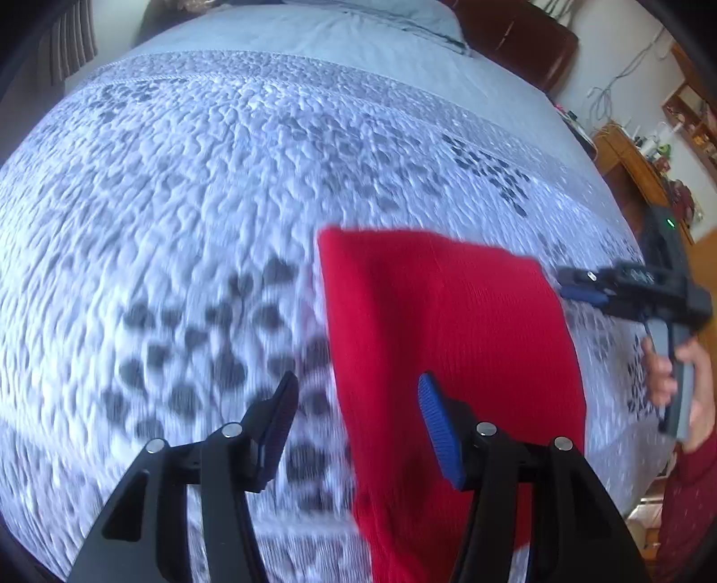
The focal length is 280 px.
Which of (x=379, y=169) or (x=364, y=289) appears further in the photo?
(x=379, y=169)

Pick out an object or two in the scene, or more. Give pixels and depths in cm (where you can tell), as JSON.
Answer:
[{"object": "plain red ribbed knit", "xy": [448, 323]}, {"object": "white quilt", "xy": [201, 202], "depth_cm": 19.1}]

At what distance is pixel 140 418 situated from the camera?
113mm

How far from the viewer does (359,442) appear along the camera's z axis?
0.14 meters

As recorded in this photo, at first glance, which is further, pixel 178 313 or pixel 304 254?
pixel 304 254

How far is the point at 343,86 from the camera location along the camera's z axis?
0.35 meters

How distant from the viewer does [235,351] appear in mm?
155

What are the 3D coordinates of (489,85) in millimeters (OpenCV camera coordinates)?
(435, -730, 618)

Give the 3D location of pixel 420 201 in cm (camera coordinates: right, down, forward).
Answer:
(6.8, -11.4, 28.2)

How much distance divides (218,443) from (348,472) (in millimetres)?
108

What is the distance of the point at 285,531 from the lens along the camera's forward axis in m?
0.12

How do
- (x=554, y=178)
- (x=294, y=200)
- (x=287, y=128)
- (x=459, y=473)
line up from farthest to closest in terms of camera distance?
(x=554, y=178) > (x=287, y=128) > (x=294, y=200) > (x=459, y=473)

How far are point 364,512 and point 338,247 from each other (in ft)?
0.54

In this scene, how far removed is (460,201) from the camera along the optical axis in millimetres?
309

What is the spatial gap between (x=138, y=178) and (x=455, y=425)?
0.30 metres

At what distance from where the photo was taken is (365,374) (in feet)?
0.50

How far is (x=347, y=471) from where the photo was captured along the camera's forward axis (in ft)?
0.48

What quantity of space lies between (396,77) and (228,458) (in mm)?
647
